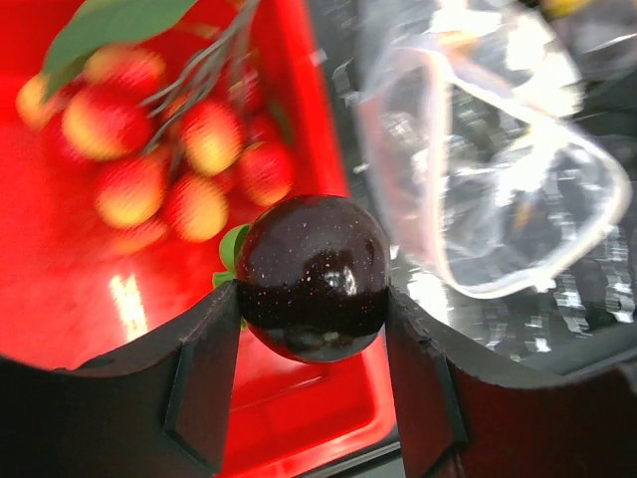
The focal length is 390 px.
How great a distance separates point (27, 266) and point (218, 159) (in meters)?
0.150

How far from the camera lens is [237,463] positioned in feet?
0.726

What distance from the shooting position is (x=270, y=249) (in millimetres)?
129

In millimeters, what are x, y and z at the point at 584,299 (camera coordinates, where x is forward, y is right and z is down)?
(377, 260, 56)

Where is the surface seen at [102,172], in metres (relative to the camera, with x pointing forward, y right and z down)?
(0.210, -0.119, -0.038)

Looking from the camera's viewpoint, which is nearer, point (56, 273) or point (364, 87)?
point (56, 273)

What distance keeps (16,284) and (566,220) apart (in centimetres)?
45.6

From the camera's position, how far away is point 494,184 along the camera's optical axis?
35.2 cm

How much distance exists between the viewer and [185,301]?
27.7 cm

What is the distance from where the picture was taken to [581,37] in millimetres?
315

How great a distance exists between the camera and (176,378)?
7.9 centimetres

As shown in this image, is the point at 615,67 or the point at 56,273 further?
the point at 615,67

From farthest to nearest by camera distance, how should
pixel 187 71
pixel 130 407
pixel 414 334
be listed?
pixel 187 71
pixel 414 334
pixel 130 407

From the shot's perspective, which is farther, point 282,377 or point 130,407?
point 282,377

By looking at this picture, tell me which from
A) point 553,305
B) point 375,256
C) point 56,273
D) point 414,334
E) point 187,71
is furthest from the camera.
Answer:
point 553,305

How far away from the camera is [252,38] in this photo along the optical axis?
0.791 ft

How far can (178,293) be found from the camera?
276 millimetres

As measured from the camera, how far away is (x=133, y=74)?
0.207 meters

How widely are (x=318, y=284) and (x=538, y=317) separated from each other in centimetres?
32.1

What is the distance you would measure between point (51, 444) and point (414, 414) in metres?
0.078

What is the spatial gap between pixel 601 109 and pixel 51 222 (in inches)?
16.42

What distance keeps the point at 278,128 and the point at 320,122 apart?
4.4 centimetres

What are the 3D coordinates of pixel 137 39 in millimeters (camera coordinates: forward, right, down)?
(173, -82, -92)
